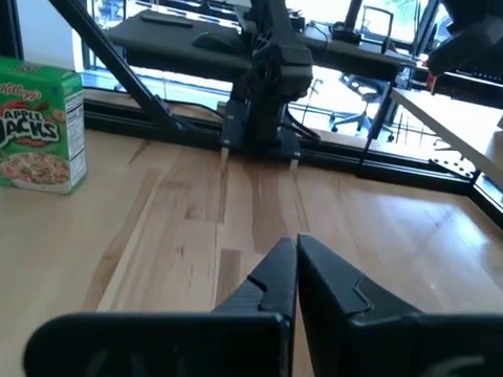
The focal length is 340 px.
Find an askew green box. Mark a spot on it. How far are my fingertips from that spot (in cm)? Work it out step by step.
Where the fingertips would meet: at (299, 245), depth: about 10.9 cm
Askew green box: at (30, 92), depth: about 30.4 cm
Ahead = object depth - fingertip depth = 30.4 - 10.9 = 19.5 cm
Right of the fingertips: about -22.4 cm
Down from the fingertips: about -10.5 cm
Distance = sqrt(ahead^2 + right^2 + down^2) = sqrt(19.5^2 + (-22.4)^2 + (-10.5)^2) = 31.5 cm
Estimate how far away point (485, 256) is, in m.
0.431
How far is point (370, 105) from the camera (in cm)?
323.2
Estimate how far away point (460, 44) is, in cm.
27.8
